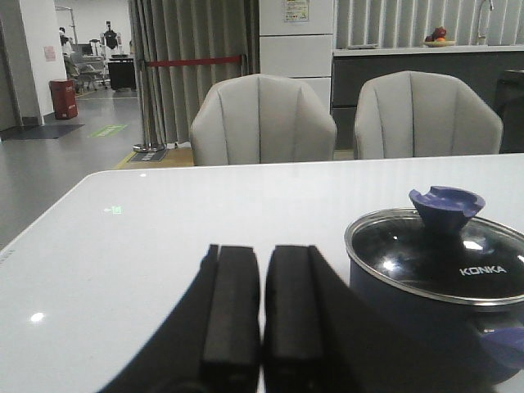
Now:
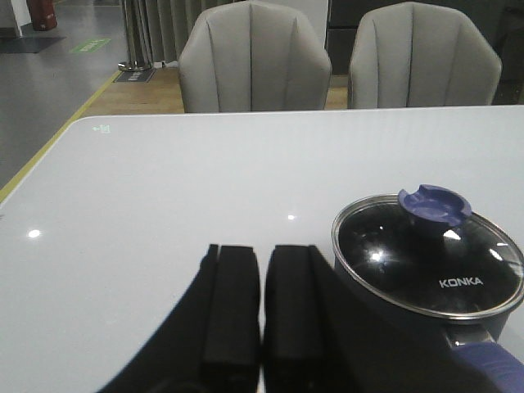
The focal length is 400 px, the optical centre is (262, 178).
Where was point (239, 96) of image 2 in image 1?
[248, 158]
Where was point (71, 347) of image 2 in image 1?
[73, 364]
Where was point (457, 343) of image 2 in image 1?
[485, 330]
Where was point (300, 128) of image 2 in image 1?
[308, 175]
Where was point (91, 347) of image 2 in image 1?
[93, 364]
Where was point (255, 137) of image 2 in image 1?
[265, 183]
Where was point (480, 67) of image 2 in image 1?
[480, 126]
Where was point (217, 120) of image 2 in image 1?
[227, 171]
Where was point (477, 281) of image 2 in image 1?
[500, 269]
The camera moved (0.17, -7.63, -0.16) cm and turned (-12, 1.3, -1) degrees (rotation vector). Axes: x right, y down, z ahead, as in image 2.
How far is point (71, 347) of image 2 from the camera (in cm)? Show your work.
In image 1: (73, 364)
Lens distortion: small
With the camera's turn undone = (73, 364) rotated by (12, -1.3, 1) degrees = (73, 268)
Parallax in y = 268 - 347 = -79 px
Pixels from centre = 268 - 178 = 90 px
Depth = (focal length * move down - pixels from centre * move ahead) / parallax = (400 * (-7.63) - 90 * (-0.16)) / (-79) = (-3052 - (-14.4)) / (-79) = -3037.6 / (-79) = 38.5 cm
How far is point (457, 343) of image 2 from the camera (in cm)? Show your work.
In image 1: (485, 330)
Lens distortion: small
With the camera's turn undone = (485, 330) rotated by (12, -1.3, 1) degrees = (460, 242)
Parallax in y = 242 - 343 = -101 px
Pixels from centre = 242 - 178 = 64 px
Depth = (focal length * move down - pixels from centre * move ahead) / parallax = (400 * (-7.63) - 64 * (-0.16)) / (-101) = (-3052 - (-10.24)) / (-101) = -3041.76 / (-101) = 30.1 cm
